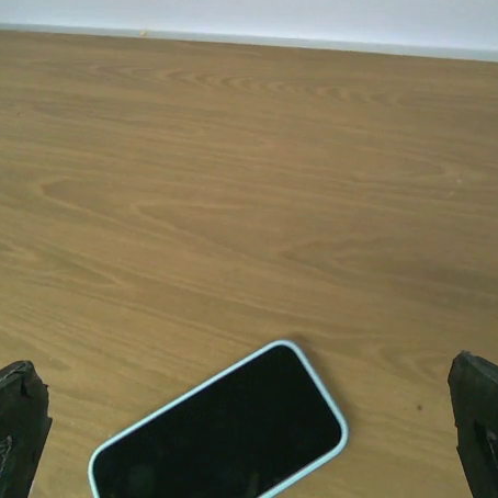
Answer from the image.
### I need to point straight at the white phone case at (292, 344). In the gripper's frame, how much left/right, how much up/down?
29 millimeters right, then 113 millimeters down.

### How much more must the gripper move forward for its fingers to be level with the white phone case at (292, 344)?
146 millimeters.

